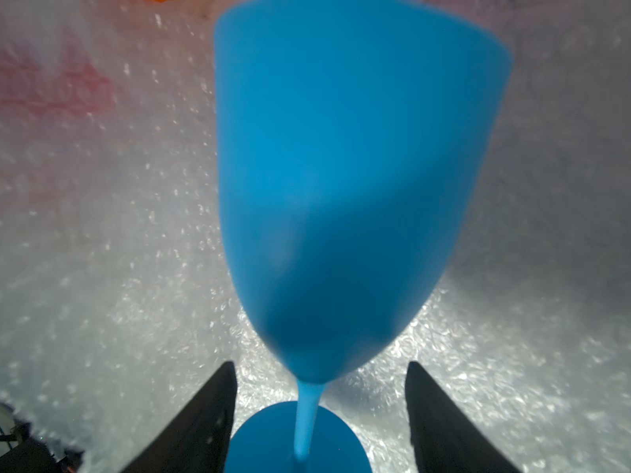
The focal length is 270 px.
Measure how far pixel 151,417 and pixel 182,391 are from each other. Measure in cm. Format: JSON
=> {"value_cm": 6.1}
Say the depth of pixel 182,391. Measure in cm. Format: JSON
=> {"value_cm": 22.6}
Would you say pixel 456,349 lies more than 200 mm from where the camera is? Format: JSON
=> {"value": false}
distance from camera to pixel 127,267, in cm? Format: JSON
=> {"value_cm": 22.7}
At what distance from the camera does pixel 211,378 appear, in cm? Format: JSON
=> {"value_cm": 8.6}
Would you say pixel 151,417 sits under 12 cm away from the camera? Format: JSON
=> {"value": false}
